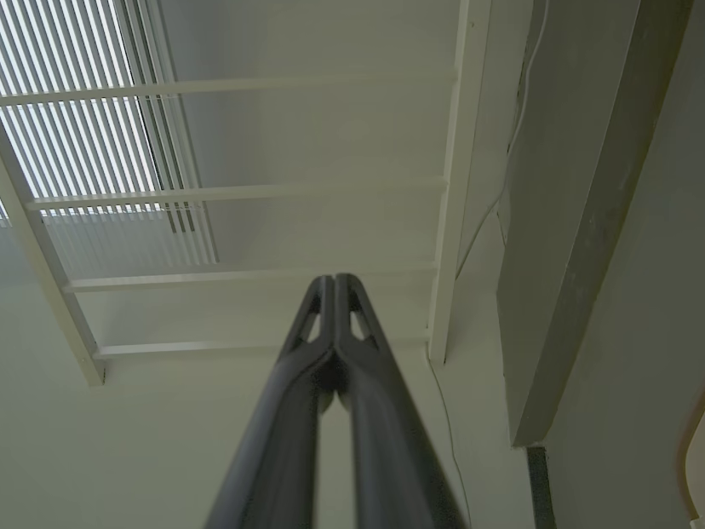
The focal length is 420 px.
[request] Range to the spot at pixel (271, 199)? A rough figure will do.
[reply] about 1.01 m
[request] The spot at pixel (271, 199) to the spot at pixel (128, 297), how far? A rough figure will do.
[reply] about 0.45 m
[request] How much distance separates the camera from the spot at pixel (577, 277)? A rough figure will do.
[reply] about 0.76 m
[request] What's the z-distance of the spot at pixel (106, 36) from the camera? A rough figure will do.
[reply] about 0.73 m
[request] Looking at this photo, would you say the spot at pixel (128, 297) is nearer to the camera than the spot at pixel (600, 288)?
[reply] no
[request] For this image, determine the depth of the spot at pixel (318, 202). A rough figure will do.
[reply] about 1.03 m
